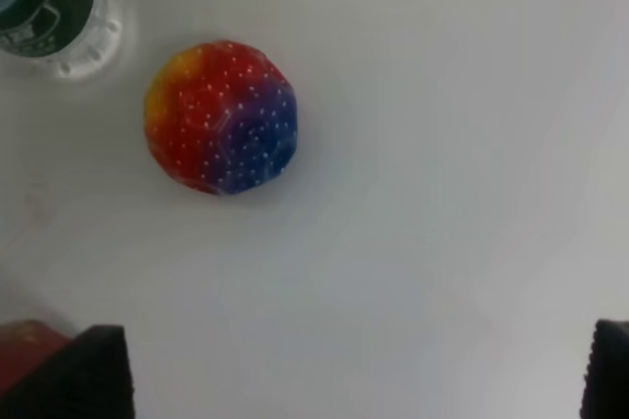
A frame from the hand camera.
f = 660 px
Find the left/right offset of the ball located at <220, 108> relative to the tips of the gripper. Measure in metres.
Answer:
0.056 left
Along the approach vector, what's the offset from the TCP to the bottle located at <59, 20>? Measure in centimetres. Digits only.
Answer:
19.8
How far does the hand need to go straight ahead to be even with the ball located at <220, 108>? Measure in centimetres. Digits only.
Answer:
16.4
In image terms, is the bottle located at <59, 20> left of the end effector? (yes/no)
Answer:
Yes
